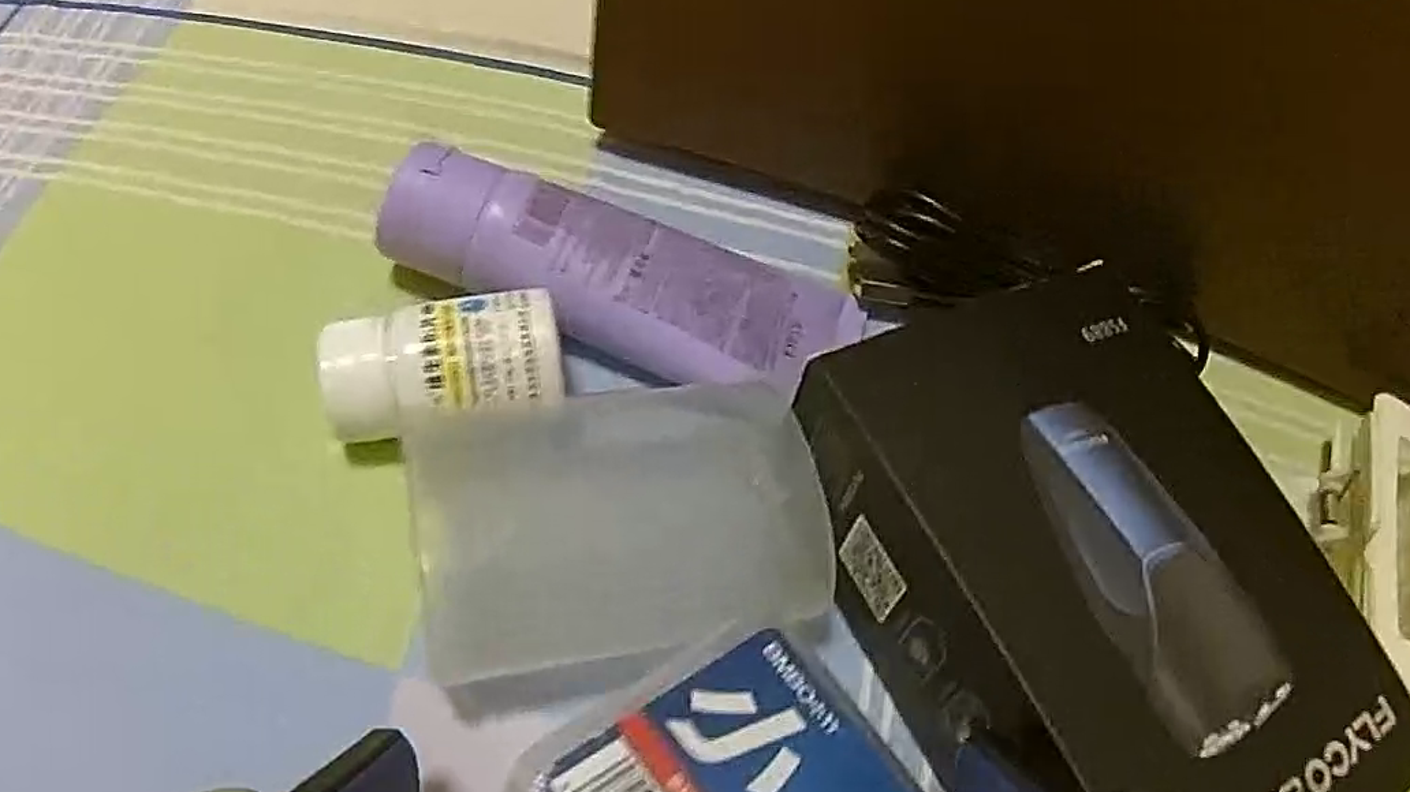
To tow the box @ <1074, 572> further from the centre of the photo, which side of it should the rope be tied to, right or left? Answer: right
The box @ <1074, 572> would end up on which side, right or left, if the picture were turned through 180°? Answer: left
